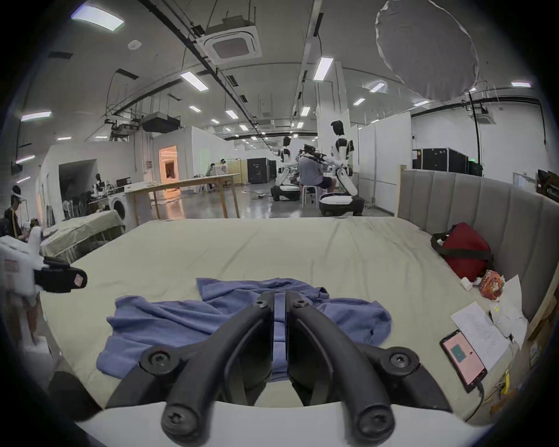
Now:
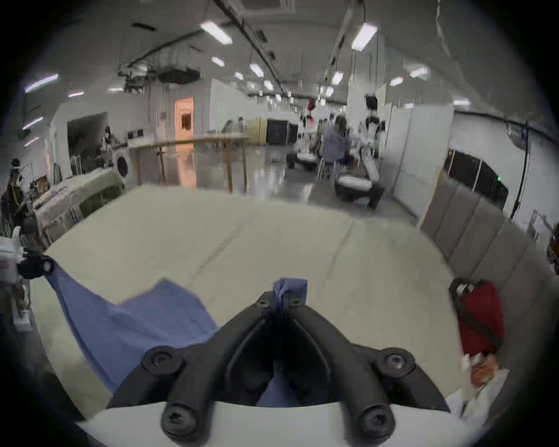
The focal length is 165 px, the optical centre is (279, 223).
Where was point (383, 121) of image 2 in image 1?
[350, 141]
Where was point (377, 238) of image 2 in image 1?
[360, 228]
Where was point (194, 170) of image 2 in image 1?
[183, 215]
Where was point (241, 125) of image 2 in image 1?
[224, 168]
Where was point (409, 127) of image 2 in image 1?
[375, 140]
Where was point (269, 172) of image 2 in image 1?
[255, 209]
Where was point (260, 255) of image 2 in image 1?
[273, 248]
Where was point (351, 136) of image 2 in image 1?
[325, 161]
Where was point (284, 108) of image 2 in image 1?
[260, 147]
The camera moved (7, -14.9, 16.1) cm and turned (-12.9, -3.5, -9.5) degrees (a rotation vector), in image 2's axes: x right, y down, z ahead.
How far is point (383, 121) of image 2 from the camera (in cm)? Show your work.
Match in image 1: (350, 141)
Lens distortion: too large to triangulate
Estimated depth ≈ 156.8 cm
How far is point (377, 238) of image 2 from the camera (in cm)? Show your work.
Match in image 1: (360, 228)
Lens distortion: too large to triangulate
Estimated depth ≈ 64.7 cm
